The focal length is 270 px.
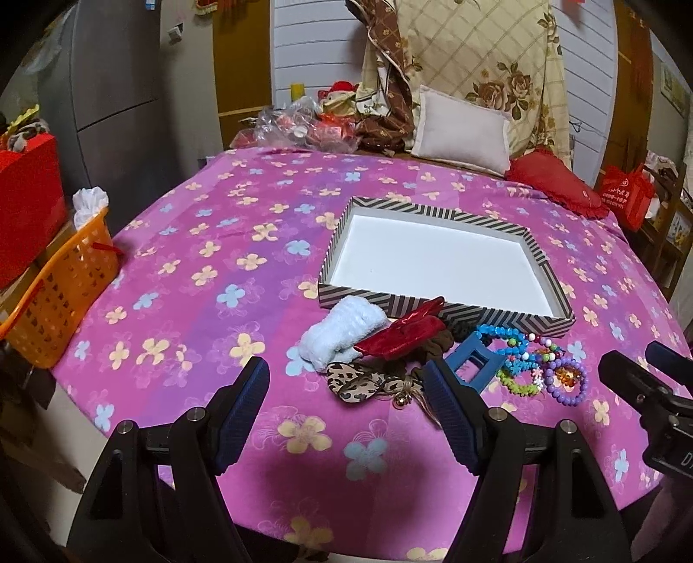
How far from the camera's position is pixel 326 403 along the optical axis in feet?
0.743

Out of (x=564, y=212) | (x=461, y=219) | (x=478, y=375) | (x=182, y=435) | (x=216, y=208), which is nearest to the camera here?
(x=182, y=435)

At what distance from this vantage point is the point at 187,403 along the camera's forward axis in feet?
0.701

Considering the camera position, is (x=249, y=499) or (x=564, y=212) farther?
(x=564, y=212)

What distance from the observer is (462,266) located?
367mm

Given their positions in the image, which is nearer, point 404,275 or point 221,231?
point 404,275

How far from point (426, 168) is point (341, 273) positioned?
0.524 m

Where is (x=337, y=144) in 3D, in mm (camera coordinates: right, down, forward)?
(-33, -516, 837)

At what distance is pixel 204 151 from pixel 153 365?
1559mm

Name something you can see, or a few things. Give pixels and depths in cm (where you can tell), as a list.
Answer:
- brown scrunchie (437,342)
- red bow (400,336): 19.4 cm

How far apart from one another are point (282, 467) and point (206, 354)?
0.478 ft

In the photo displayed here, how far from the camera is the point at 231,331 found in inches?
11.02

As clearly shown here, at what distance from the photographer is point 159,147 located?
94.0 cm

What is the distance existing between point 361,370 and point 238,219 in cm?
37.8

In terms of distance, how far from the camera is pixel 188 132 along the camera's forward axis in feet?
3.958

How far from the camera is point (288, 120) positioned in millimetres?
878

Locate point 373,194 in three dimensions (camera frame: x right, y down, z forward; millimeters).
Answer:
(56, -205, 539)

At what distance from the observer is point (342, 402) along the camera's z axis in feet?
0.748
